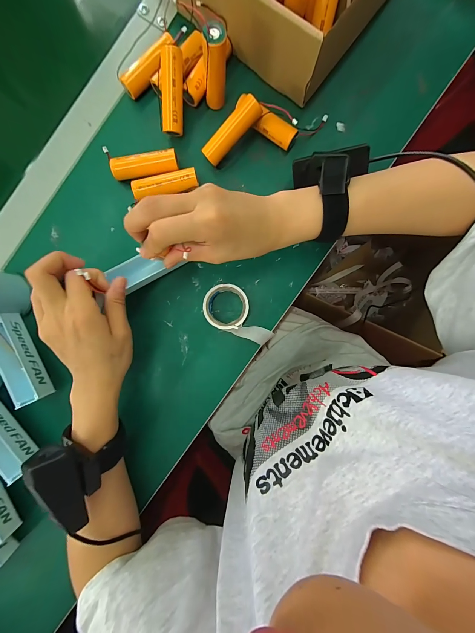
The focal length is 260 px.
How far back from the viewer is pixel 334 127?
0.963 ft

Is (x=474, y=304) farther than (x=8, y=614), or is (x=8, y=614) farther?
(x=8, y=614)

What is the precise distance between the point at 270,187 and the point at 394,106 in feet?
0.548

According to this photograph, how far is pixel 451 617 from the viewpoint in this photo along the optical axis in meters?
0.124

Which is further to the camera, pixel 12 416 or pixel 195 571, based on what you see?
pixel 12 416

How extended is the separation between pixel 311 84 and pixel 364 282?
66.8 centimetres

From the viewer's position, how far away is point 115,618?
0.211 metres

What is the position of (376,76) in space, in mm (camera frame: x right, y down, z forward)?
(159, -275, 293)

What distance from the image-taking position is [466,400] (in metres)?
0.166

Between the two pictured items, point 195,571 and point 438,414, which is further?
point 195,571

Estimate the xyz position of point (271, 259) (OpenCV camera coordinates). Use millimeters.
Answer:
(40, -66, 298)

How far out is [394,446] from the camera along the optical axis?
192 mm

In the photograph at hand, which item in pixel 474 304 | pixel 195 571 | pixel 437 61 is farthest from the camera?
pixel 437 61

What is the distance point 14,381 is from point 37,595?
34.6 centimetres

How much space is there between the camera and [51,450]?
207mm

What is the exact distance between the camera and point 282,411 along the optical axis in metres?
0.285

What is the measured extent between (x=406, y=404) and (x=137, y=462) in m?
0.289

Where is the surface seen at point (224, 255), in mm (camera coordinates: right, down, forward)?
(-11, -51, 213)

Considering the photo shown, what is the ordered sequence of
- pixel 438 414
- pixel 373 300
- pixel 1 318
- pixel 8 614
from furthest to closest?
pixel 373 300, pixel 8 614, pixel 1 318, pixel 438 414

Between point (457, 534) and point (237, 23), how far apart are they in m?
0.438

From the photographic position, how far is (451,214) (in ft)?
0.698

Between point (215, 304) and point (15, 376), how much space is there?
219mm

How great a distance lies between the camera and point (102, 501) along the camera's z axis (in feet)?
0.803
